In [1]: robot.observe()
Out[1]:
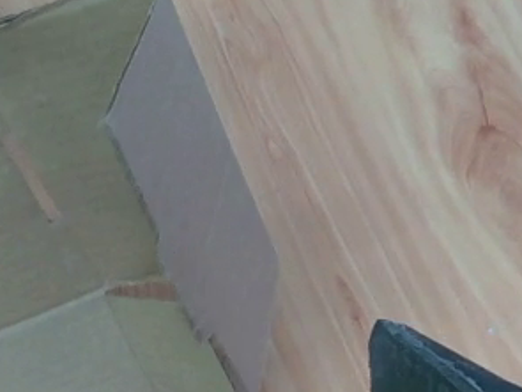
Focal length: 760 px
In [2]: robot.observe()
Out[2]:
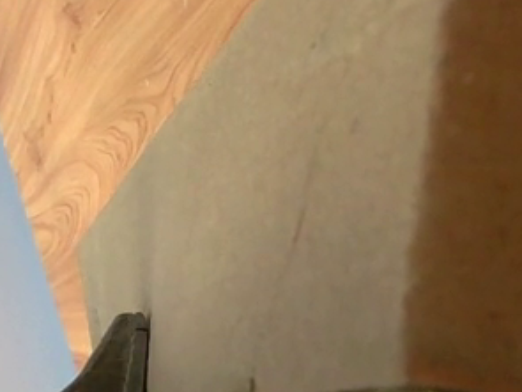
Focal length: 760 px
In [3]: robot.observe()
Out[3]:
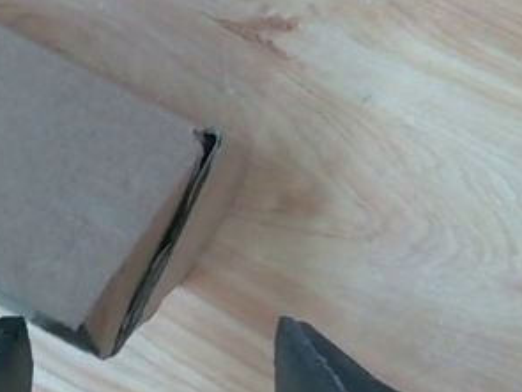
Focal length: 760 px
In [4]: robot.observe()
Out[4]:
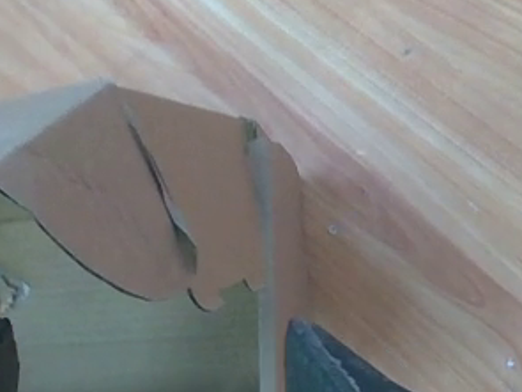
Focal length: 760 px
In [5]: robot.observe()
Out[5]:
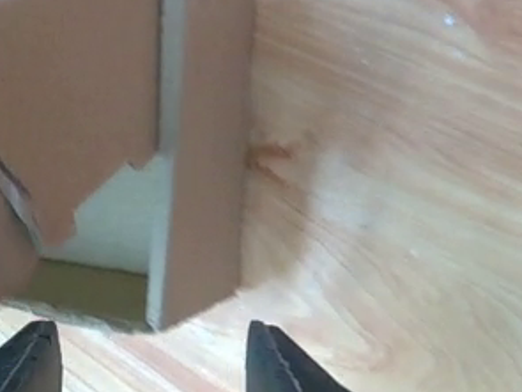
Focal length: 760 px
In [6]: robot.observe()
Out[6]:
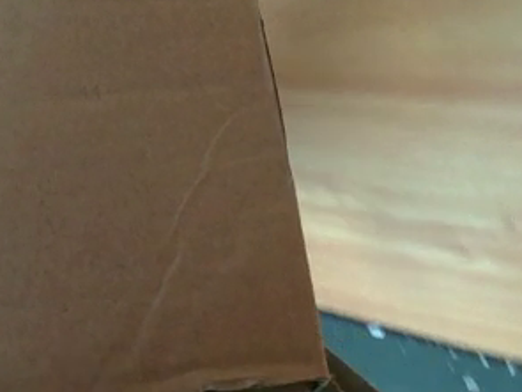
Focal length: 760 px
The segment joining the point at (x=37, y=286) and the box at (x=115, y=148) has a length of 2.2 cm.
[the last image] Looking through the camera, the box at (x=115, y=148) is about 10.4 cm away.
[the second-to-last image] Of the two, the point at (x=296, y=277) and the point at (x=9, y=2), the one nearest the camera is the point at (x=9, y=2).
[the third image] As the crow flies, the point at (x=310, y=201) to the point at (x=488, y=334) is 6.6 cm.
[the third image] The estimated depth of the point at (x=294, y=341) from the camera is 13.0 cm.
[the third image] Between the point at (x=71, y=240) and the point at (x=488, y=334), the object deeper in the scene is the point at (x=488, y=334).
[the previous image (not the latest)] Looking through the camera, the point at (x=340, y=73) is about 22.2 cm away.
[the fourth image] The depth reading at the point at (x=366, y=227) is 26.1 cm.
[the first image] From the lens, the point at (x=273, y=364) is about 34.4 cm away.
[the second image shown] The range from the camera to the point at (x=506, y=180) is 5.5 cm.
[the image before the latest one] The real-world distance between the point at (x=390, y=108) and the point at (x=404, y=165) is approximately 1.6 cm.
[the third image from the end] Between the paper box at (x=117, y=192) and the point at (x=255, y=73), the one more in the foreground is the paper box at (x=117, y=192).
